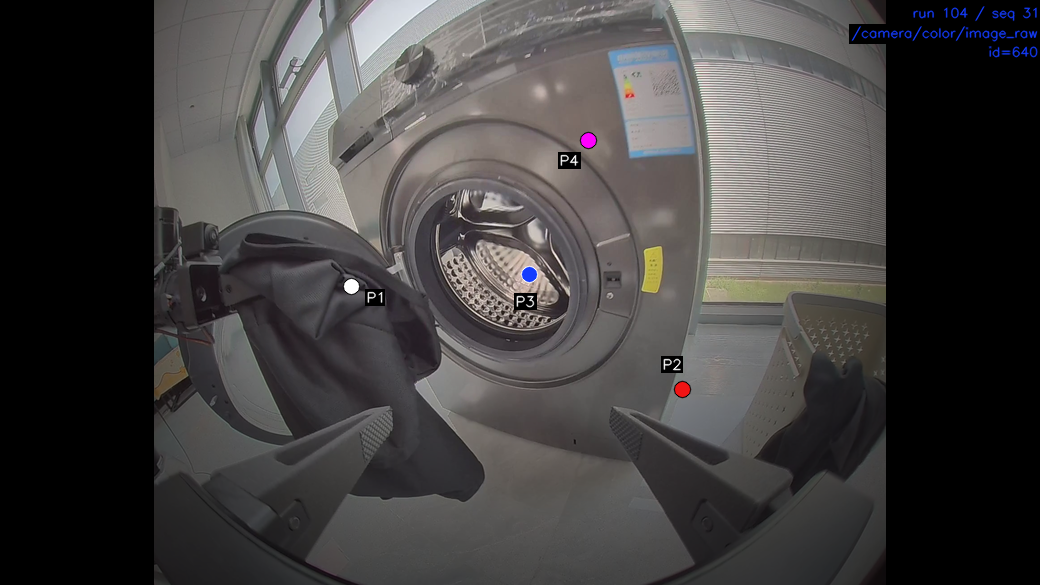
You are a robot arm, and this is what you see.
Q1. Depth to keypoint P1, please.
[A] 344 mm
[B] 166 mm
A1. B

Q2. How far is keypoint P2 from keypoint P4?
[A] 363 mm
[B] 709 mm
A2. B

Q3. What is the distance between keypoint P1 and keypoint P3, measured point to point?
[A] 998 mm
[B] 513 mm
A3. B

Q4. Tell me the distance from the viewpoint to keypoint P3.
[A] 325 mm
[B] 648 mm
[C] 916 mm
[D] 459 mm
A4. B

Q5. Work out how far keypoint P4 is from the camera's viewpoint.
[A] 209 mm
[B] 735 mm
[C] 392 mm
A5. A

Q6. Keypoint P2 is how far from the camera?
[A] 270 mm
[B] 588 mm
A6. B

